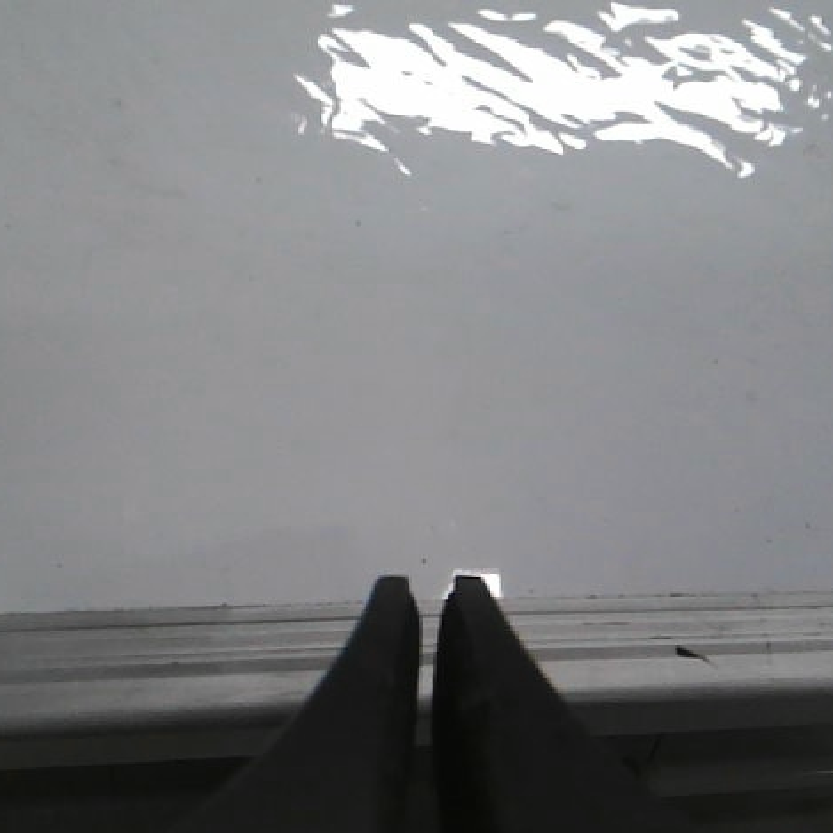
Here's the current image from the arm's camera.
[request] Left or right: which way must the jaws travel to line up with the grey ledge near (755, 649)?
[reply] right
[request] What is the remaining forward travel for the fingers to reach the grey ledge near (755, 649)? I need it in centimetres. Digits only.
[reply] 5.9
